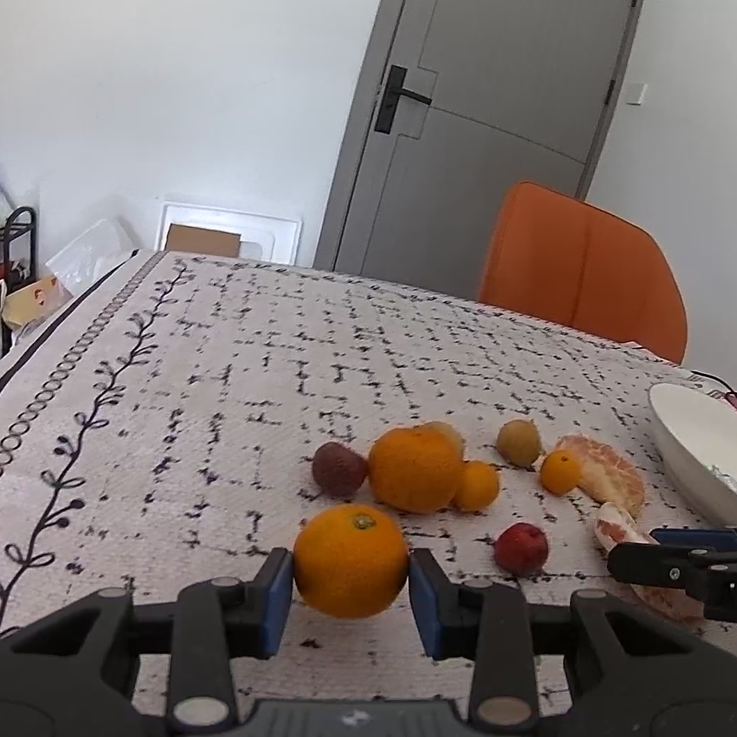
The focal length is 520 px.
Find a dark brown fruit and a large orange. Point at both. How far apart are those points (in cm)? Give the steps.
Dark brown fruit: at (337, 467), depth ~ 22.6 cm
Large orange: at (352, 552), depth ~ 14.4 cm
Offset in the image plane ~ 2.1 cm
Depth offset = 22.6 - 14.4 = 8.2 cm
Distance = sqrt(offset in the image plane**2 + depth offset**2) = sqrt(2.1**2 + 8.2**2) = 8.5 cm
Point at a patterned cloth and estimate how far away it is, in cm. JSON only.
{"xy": [140, 446], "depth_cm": 22.5}
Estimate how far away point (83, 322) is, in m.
0.309
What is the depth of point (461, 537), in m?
0.232
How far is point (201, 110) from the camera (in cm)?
133.9
